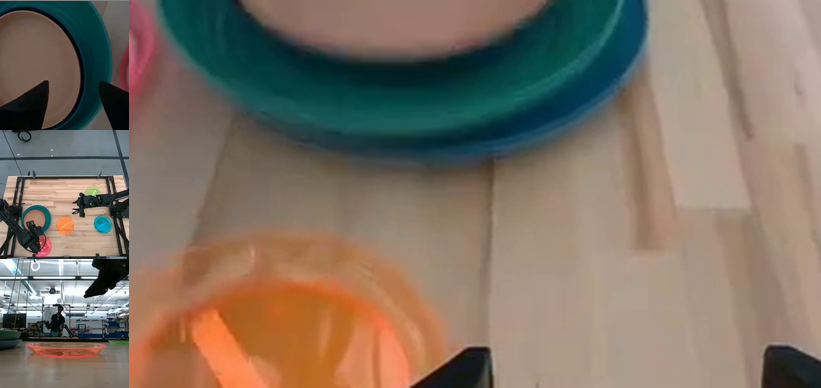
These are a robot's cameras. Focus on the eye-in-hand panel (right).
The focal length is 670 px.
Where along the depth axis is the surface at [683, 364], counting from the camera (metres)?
about 0.279m
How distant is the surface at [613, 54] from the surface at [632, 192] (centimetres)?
about 8.7cm
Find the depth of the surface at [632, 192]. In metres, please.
about 0.341m
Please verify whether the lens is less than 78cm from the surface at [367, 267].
yep
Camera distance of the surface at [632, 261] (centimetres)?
about 31.4cm
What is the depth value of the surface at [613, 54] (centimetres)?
about 37.9cm
